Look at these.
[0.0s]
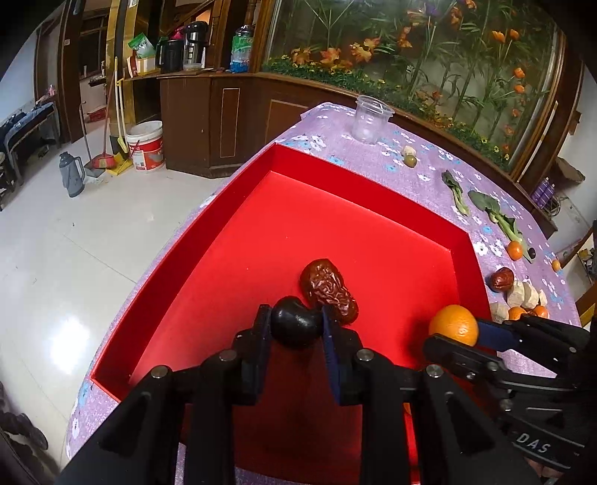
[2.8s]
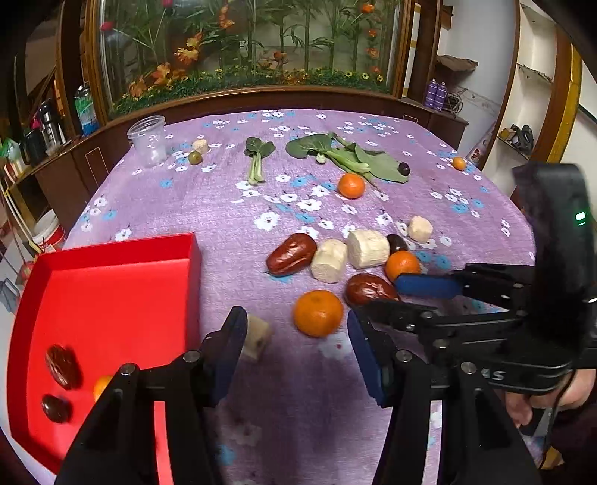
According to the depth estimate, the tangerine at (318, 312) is 15.3 centimeters from the camera.
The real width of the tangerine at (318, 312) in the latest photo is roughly 3.6 centimeters.
